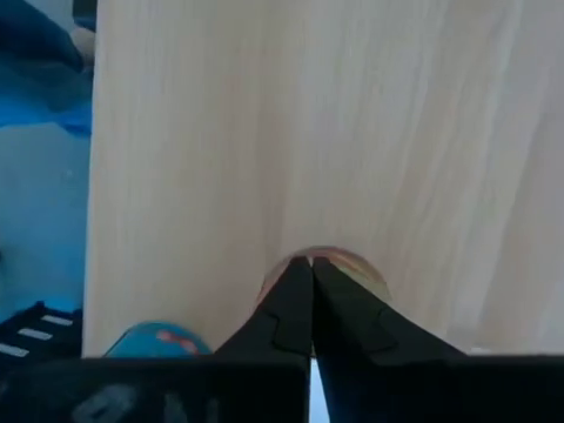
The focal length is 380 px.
**Of the point at (54, 202) and the point at (317, 304), which one is farther from the camera?**
the point at (54, 202)

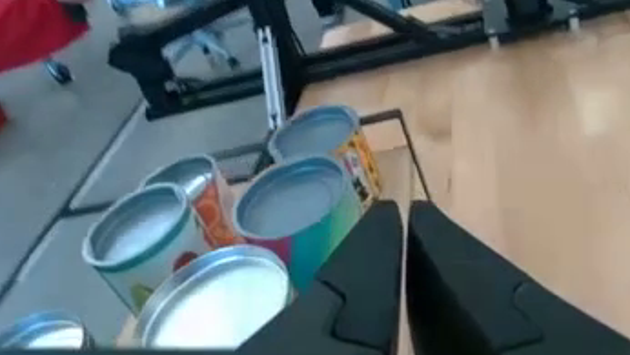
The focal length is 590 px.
**Of the point at (481, 354) and the point at (203, 175), which one is farther from the camera?**
the point at (203, 175)

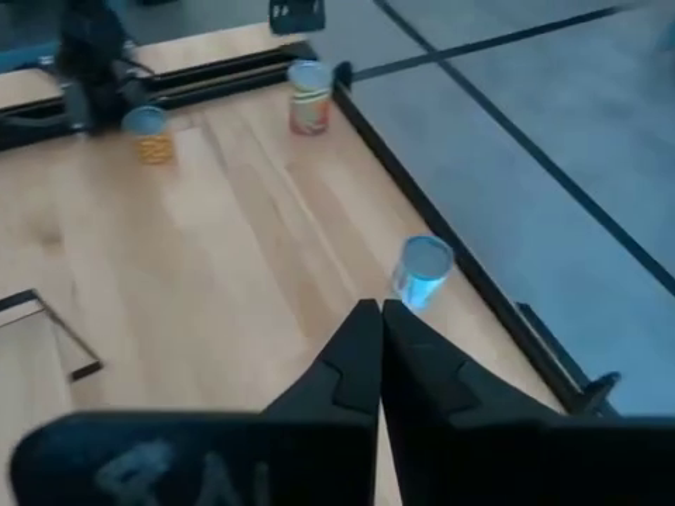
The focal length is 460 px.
**Of the point at (204, 83) and the point at (190, 177), which one is farther from the camera?**
the point at (204, 83)

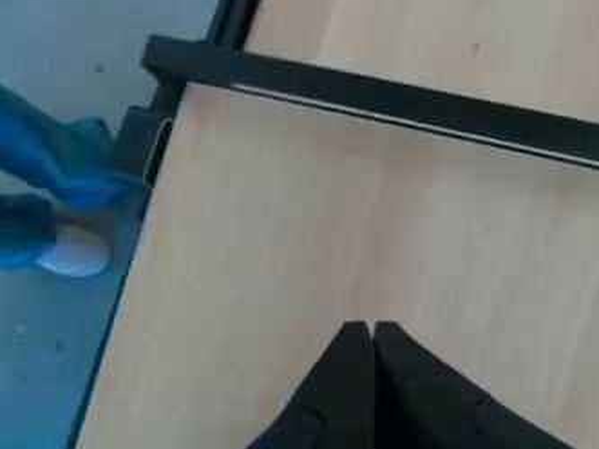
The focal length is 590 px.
**Of the point at (11, 218) and the point at (317, 285), which one is farther from the camera?**
the point at (11, 218)

